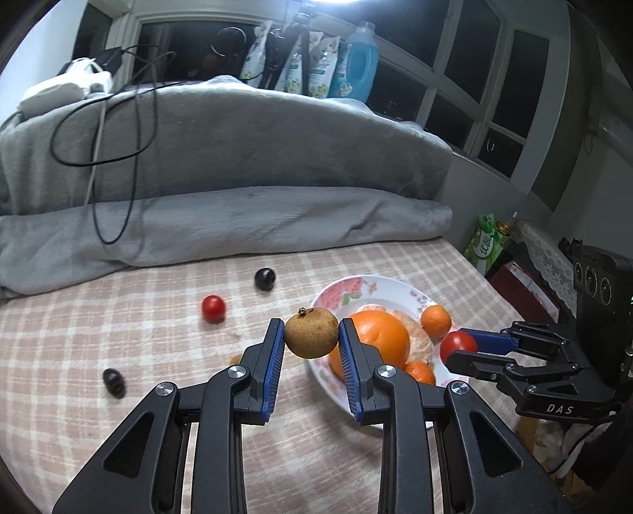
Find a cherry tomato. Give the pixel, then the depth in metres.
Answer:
(214,308), 0.213 metres

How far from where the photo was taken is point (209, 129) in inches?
9.09

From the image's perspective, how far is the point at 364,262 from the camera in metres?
0.35

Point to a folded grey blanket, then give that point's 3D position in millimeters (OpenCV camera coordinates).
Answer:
[222,222], at (-104, -46, 267)

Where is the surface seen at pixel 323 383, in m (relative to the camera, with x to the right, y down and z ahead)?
(0.009, 0.091, 0.165)

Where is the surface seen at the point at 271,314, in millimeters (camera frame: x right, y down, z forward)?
(-42, 55, 246)

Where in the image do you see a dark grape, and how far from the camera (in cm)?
(264,278), 26.2 cm

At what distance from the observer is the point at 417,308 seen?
0.27 meters

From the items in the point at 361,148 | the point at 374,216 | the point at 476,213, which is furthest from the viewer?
the point at 476,213

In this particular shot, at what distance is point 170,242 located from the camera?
0.805 feet

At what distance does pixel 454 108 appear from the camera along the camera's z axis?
125.3 centimetres

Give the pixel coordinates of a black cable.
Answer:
(97, 163)

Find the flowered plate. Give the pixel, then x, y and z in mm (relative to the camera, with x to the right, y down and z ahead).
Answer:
(341, 291), at (32, 31, 256)

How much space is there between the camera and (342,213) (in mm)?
356

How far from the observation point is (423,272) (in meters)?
0.37

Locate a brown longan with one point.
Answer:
(311, 333)

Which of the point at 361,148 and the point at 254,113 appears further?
the point at 361,148

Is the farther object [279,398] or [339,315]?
[339,315]

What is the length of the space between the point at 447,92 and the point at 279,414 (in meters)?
1.80

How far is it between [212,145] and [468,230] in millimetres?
777

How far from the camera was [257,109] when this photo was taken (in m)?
0.24

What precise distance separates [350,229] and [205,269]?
216 mm

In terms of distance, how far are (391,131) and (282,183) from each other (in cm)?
19.5
